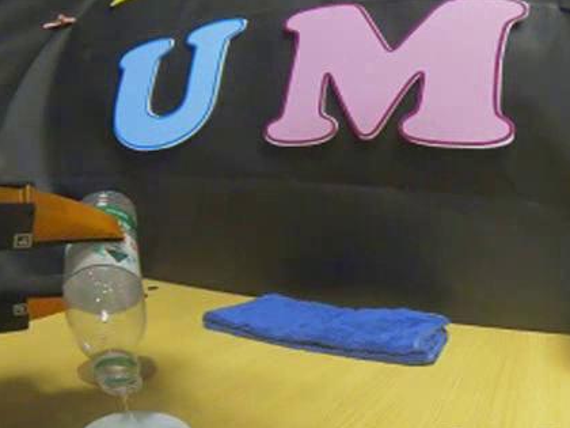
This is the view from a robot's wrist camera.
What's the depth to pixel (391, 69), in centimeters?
53.7 centimeters.
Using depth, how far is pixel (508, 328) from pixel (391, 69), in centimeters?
Somewhere around 46.0 centimeters.
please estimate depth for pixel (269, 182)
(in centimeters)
Its depth is about 66.6 centimeters.
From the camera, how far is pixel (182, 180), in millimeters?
Estimated at 775 millimeters.
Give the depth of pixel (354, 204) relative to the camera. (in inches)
Depth: 23.4 inches.
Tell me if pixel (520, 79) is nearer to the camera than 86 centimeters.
yes
